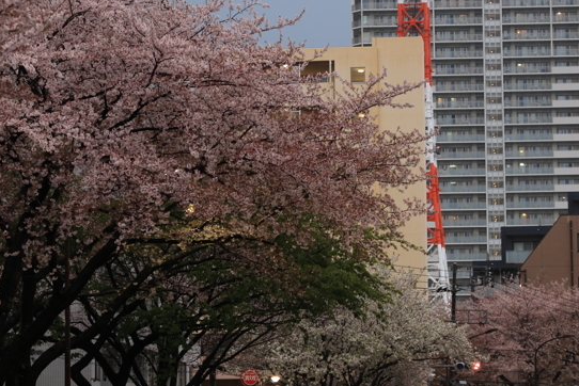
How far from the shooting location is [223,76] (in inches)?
993

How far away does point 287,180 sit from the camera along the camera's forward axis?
26.8m

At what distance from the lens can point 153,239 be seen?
92.3 feet

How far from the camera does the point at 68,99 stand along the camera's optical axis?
2522 cm

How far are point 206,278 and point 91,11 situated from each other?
1102 cm

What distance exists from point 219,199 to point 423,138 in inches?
210

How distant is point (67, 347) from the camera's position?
31.3 meters

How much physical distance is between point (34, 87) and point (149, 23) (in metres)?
2.73

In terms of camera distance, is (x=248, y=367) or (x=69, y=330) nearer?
(x=69, y=330)

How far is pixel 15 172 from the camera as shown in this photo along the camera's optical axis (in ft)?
84.8

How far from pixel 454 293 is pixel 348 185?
44.4 m

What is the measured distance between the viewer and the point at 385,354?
196 ft

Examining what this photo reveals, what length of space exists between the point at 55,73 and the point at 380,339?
36.6 meters

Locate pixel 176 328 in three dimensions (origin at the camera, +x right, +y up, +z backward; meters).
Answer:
(-3.18, -3.85, -35.16)

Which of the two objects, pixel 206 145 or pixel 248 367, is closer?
pixel 206 145

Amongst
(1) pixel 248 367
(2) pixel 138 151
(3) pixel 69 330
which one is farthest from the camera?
(1) pixel 248 367

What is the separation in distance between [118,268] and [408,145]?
1220 cm

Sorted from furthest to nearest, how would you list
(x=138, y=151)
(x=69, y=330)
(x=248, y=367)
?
1. (x=248, y=367)
2. (x=69, y=330)
3. (x=138, y=151)

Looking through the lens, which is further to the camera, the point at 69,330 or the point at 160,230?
the point at 69,330

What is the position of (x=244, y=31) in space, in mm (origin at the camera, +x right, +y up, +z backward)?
(-964, 3437, -26712)

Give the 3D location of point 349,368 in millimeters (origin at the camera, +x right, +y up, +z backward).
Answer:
(2889, -8410, -59420)

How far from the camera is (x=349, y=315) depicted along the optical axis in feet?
173

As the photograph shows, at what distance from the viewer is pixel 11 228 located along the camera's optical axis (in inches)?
1056
